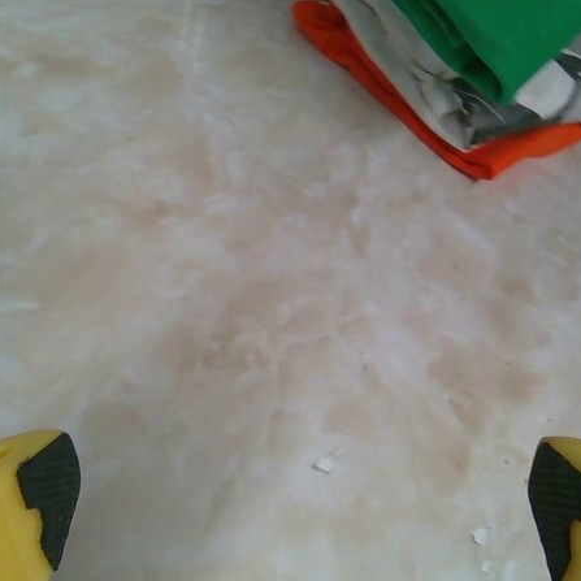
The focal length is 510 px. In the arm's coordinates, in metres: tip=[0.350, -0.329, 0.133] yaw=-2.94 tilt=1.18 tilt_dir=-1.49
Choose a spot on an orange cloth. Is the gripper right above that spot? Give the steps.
Orange cloth: pixel (321, 21)
Going straight down, the gripper lands at: (207, 574)
Error right in the picture ≈ 0.038 m
Error up in the picture ≈ 0.389 m
Picture right, in the arm's axes = (cos(yaw), sin(yaw)) = (cos(-2.94), sin(-2.94)) = (-0.980, -0.200)
Picture up, in the arm's axes = (-sin(yaw), cos(yaw)) = (0.200, -0.980)
Move = error right × picture right + error up × picture up = 0.038 × (-0.980, -0.200) + 0.389 × (0.200, -0.980) = (0.041, -0.389) m
Target = tip + move = (0.350, -0.329) + (0.041, -0.389) = (0.391, -0.718) m
Distance to move = √(0.041² + (-0.389)²) = 0.391 m
Lined up (within 0.02 m)? 0.391 ≥ 0.02, so no
